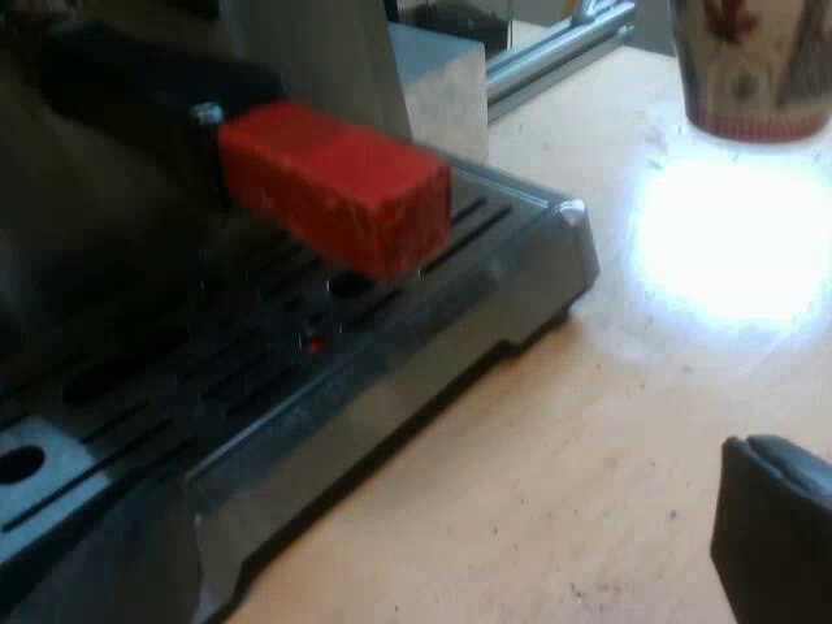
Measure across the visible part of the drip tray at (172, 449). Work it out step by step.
Actual size ≈ 11.0 cm
Opposite edges: (211, 279), (342, 493)
Size in pixels = √((342 − 211)² + (493 − 279)²) = 251 px
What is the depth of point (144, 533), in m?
0.107
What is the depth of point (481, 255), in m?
0.349
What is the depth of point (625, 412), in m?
0.345
